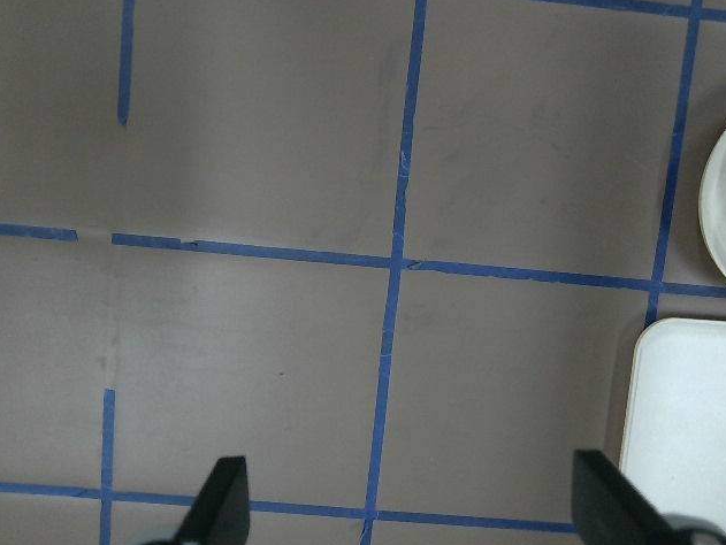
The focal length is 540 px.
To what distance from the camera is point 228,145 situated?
462 millimetres

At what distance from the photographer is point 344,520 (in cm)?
50.7

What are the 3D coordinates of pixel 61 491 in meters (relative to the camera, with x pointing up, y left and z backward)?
(-0.205, 0.281, -0.499)

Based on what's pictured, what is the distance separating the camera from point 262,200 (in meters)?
0.469

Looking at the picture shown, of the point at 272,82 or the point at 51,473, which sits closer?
the point at 272,82

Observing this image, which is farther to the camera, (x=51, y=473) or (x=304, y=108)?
(x=51, y=473)

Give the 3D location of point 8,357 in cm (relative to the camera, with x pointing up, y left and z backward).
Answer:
(-7.6, 31.9, -48.2)

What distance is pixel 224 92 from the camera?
457 millimetres

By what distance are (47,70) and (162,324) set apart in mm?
236

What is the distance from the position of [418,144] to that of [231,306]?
21.8cm

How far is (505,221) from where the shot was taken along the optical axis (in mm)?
474

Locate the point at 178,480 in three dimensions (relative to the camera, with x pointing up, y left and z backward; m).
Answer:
(-0.194, 0.172, -0.500)

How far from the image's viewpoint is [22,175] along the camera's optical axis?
0.462m

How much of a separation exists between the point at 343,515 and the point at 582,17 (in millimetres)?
496

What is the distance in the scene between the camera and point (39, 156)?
46.0 centimetres

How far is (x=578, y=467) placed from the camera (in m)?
0.139

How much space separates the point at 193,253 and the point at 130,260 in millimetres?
56

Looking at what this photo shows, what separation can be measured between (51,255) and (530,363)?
0.440 m

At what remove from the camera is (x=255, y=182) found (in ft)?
1.530

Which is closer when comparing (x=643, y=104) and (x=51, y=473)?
(x=643, y=104)

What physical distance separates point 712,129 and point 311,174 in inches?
13.98
